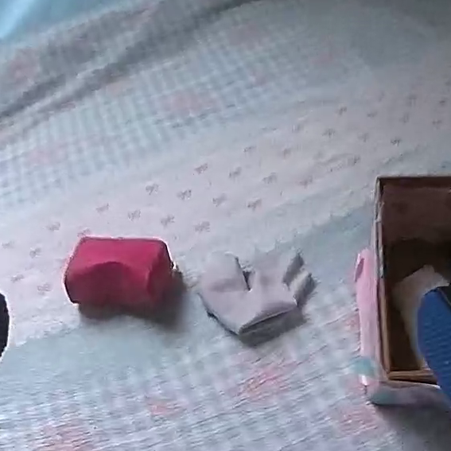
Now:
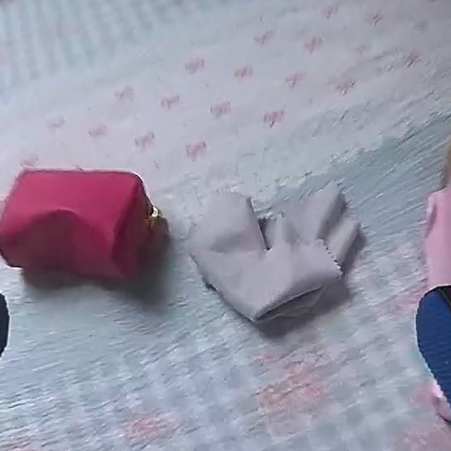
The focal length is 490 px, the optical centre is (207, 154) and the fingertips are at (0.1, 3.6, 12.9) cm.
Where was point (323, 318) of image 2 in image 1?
[286, 334]
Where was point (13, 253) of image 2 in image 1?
[75, 294]
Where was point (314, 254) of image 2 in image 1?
[279, 292]
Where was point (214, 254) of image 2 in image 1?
[213, 292]
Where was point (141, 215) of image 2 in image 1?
[166, 268]
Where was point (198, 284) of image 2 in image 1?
[203, 313]
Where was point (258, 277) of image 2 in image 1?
[241, 306]
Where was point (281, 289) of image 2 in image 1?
[255, 313]
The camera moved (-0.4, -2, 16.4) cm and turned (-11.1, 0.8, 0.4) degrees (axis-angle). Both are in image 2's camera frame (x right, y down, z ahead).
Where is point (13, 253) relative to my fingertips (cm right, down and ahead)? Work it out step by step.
Same point in image 1: (75, 294)
Lens distortion: too large to triangulate
Depth ≈ 29.8 cm
Right of the camera ≈ -12.7 cm
Down from the camera ≈ 6.5 cm
From the fingertips = (right, down, depth) - fingertips = (-12.7, 6.5, 29.8) - (0.1, 3.6, 12.9) = (-12.8, 2.9, 16.9) cm
Between the fingers? no
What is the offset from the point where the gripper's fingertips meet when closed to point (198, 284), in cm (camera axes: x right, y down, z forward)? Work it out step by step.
Same point in image 1: (203, 313)
Lens distortion: too large to triangulate
Depth ≈ 30.5 cm
Right of the camera ≈ -0.6 cm
Down from the camera ≈ 8.3 cm
From the fingertips = (right, down, depth) - fingertips = (-0.6, 8.3, 30.5) - (0.1, 3.6, 12.9) = (-0.7, 4.7, 17.6) cm
Between the fingers? no
